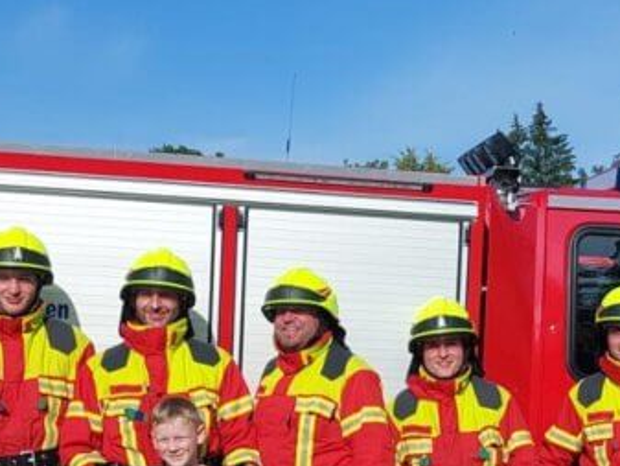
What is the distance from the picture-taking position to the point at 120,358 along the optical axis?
4618mm

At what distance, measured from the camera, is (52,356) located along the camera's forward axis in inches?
182

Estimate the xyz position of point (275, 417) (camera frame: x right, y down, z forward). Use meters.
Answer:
(-0.14, 0.75, 4.60)

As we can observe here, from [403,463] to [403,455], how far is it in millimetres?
34

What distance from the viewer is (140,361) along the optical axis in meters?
4.61

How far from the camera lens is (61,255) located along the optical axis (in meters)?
4.97

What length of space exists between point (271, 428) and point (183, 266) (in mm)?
755

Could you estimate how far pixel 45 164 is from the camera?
507 centimetres

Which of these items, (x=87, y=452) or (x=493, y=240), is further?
(x=493, y=240)

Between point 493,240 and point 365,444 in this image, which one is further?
point 493,240

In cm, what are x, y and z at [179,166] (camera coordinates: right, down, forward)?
(-58, -28, 510)

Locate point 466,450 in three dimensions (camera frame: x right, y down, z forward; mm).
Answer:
(635, 881, 4548)

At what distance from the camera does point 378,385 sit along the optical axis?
4550 millimetres

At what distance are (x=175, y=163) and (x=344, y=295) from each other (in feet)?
3.12

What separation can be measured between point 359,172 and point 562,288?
1.06 metres

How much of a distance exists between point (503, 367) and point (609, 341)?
68 centimetres

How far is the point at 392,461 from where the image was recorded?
177 inches

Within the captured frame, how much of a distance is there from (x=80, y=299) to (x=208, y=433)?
88cm

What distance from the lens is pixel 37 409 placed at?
4529 millimetres

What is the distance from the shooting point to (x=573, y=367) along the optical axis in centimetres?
508
